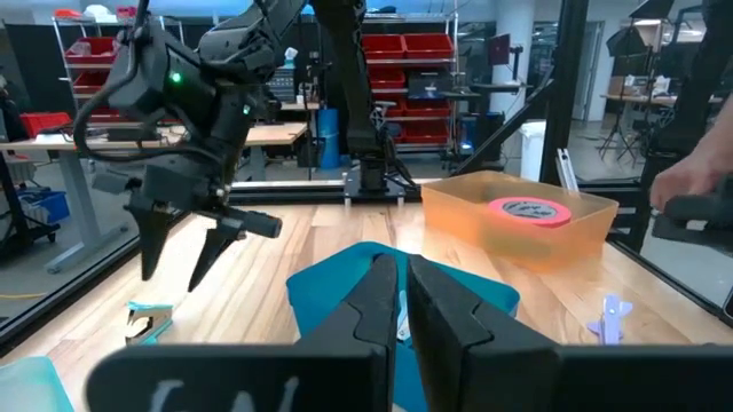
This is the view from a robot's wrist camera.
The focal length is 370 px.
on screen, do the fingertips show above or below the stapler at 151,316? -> In the image, the fingertips are above the stapler at 151,316.
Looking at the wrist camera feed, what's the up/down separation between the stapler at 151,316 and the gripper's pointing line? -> Offset is 7.0 inches down.
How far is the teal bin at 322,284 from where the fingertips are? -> Looks like 11.0 inches.
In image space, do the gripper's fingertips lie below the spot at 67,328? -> No.
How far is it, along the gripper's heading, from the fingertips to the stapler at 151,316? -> Something like 8.7 inches.
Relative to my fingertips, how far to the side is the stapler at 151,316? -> About 9.2 inches to the left.
